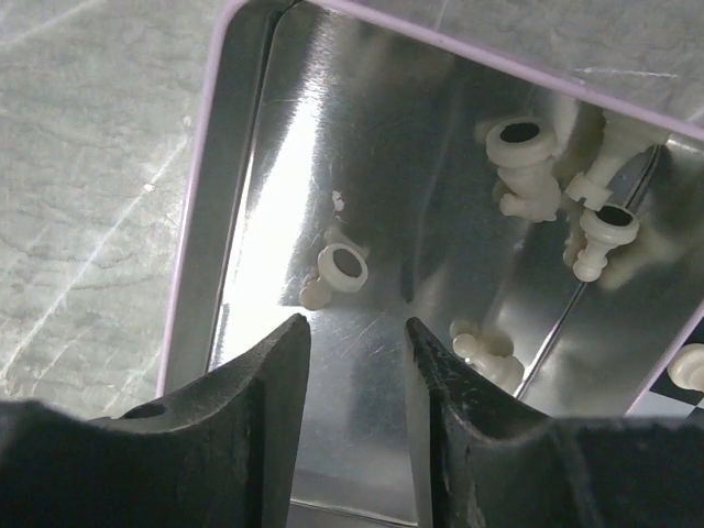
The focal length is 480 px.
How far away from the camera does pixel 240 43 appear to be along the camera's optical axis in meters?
0.091

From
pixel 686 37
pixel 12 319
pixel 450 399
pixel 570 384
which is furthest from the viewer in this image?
pixel 12 319

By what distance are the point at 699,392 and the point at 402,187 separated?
4.82 inches

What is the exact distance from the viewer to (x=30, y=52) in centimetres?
13.3

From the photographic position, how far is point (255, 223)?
14.9cm

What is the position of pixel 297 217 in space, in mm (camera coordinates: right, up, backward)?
(-17, 14, -148)

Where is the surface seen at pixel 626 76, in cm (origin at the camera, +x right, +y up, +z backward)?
(7.6, 5.2, -12.7)

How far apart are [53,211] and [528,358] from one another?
16.6cm

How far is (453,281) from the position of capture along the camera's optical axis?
15.5 centimetres

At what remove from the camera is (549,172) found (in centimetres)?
12.7

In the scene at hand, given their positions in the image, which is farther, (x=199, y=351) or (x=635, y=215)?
(x=199, y=351)

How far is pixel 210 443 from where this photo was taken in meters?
0.063

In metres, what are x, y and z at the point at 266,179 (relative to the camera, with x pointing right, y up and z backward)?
(-0.025, 0.025, -0.143)

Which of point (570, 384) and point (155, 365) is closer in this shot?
point (570, 384)

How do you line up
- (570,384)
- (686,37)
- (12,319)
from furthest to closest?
(12,319), (570,384), (686,37)

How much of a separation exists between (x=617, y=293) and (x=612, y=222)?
22mm

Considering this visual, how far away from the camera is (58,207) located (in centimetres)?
15.3

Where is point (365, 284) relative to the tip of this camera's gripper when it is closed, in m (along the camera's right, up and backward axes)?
(0.003, 0.012, -0.008)

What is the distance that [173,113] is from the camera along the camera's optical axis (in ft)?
0.454

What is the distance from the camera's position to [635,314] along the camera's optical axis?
124mm

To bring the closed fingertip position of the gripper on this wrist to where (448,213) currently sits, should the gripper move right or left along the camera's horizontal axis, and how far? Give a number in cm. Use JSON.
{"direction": "right", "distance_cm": 2.8}

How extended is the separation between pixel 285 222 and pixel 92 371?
10.0 cm

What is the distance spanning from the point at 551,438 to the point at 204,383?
0.234 feet

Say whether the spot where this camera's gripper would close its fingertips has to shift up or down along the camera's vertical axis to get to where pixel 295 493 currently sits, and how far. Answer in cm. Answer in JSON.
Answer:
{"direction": "down", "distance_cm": 8.0}

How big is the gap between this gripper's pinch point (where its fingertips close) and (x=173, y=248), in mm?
65

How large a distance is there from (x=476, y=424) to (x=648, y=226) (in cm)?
9.8

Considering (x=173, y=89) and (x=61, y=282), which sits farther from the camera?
(x=61, y=282)
